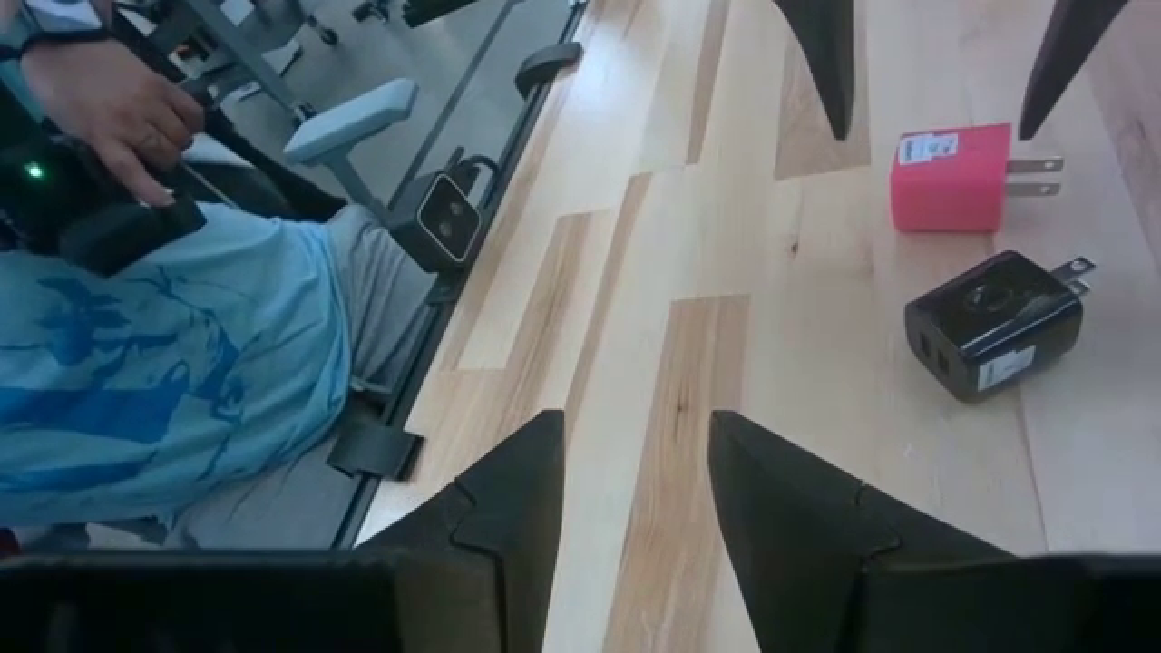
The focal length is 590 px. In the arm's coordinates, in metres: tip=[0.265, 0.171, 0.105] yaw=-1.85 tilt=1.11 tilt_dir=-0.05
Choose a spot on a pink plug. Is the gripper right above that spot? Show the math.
Pink plug: pixel (953, 178)
Spot straight below the gripper: (765, 605)
Gap right in the picture ≈ 0.103 m
Gap up in the picture ≈ 0.134 m
Picture right, in the arm's axes = (cos(yaw), sin(yaw)) = (cos(-1.85), sin(-1.85)) = (-0.276, -0.961)
Picture up, in the arm's axes = (-sin(yaw), cos(yaw)) = (0.961, -0.276)
Move = gap right * picture right + gap up * picture up = 0.103 * (-0.276, -0.961) + 0.134 * (0.961, -0.276) = (0.100, -0.136) m
Target = tip + move = (0.265, 0.171) + (0.100, -0.136) = (0.365, 0.035) m
Length of the move = sqrt(0.100^2 + (-0.136)^2) = 0.169 m
Lined up (within 0.02 m)? 0.169 >= 0.02, so no
